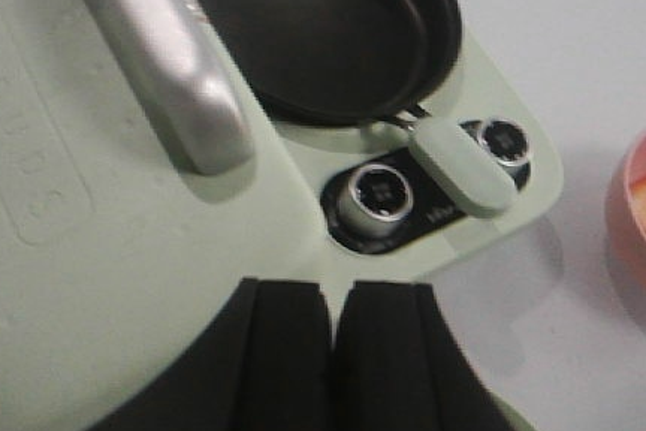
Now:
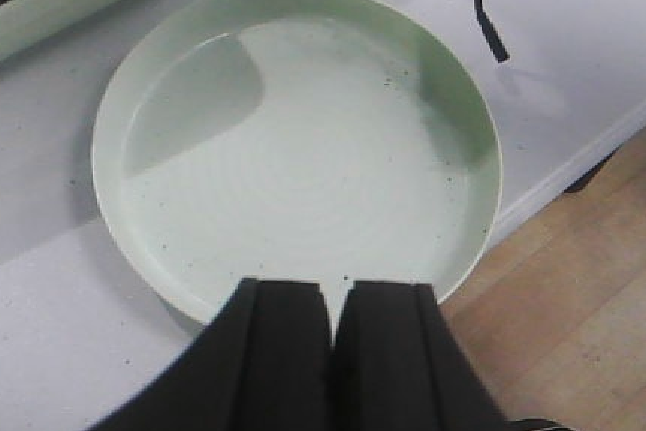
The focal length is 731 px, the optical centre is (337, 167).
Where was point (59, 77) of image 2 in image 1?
hidden
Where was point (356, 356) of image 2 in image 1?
on the gripper
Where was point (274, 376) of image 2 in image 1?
on the gripper
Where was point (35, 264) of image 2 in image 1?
out of view
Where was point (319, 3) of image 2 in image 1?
hidden
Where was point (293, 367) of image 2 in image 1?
on the gripper
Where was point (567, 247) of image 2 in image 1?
out of view
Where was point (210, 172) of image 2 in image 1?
out of view
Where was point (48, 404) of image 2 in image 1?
out of view
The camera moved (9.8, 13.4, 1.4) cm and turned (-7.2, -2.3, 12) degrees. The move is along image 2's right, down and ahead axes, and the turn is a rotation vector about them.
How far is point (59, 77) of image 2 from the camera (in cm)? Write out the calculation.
In image 1: hidden, so can't triangulate
Depth by eye ~ 35.5 cm
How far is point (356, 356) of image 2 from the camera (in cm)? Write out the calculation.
In image 1: it moves with the camera, so can't triangulate
Depth by eye ~ 9.0 cm
